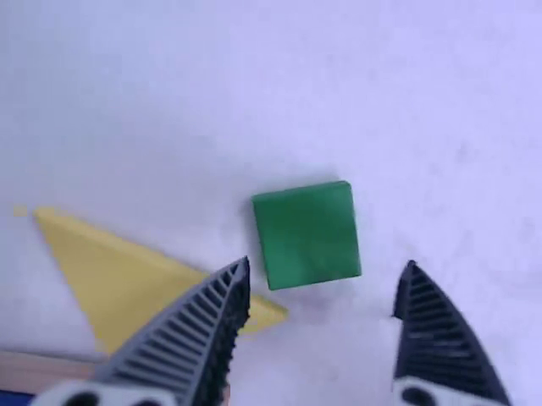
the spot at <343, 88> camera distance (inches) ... 5
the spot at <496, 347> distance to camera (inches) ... 7
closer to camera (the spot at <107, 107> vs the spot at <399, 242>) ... spot at <107, 107>
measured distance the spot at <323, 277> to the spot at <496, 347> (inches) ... 3
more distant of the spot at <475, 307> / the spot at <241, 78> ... spot at <475, 307>
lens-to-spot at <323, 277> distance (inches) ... 6
